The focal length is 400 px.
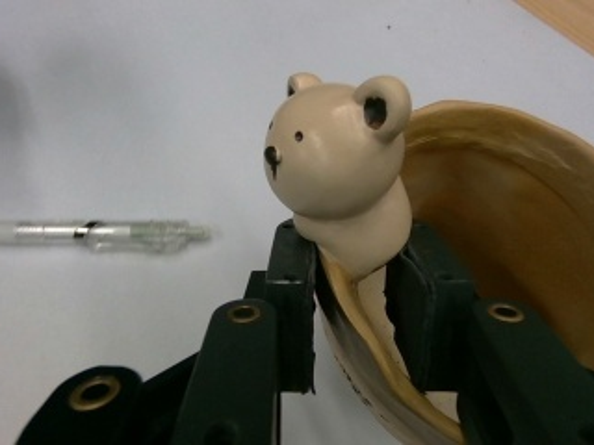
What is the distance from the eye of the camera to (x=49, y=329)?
7.42 inches

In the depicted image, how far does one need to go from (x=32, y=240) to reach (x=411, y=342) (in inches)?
8.03

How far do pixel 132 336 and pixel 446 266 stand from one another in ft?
0.503

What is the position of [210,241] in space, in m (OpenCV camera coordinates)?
(-0.043, 0.010, 0.205)

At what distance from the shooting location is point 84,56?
288 millimetres

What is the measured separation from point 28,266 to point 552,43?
0.340 metres

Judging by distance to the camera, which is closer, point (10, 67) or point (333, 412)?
point (333, 412)

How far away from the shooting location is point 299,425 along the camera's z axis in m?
0.159

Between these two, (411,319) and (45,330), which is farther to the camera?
(45,330)

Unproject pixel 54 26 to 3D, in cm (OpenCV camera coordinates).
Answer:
(-18.0, -14.6, 30.8)

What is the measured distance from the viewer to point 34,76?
28.1cm

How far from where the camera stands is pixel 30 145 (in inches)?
9.79

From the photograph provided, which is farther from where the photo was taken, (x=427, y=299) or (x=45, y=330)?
(x=45, y=330)

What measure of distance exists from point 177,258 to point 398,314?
0.139 meters

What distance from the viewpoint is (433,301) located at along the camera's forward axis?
0.073 m

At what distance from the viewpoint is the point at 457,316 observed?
73mm

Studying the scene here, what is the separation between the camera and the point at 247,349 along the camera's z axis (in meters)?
0.061

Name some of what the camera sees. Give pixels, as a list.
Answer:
- bear bowl (520, 251)
